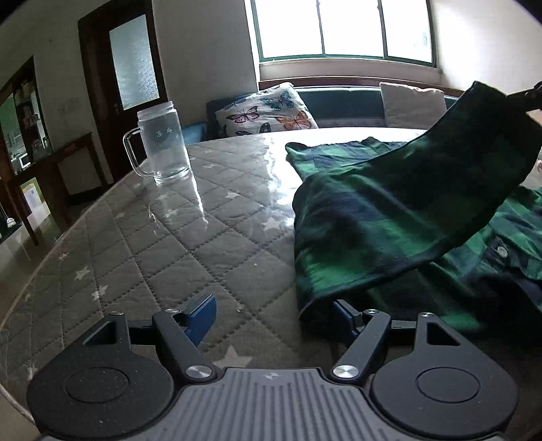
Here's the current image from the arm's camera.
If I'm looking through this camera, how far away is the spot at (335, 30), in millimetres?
1940 millimetres
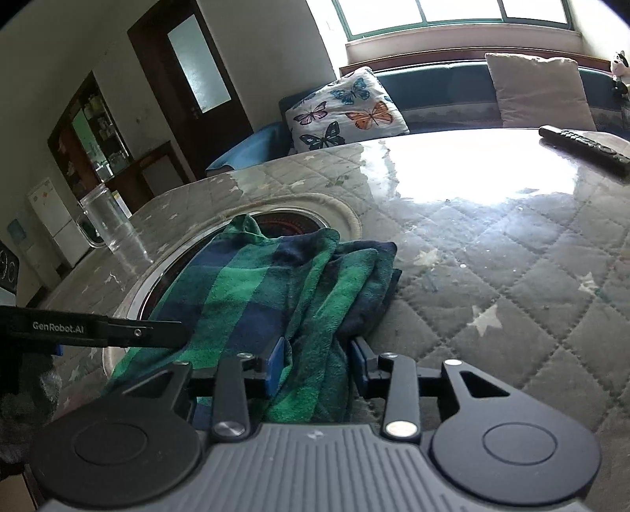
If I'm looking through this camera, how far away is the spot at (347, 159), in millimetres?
433 millimetres
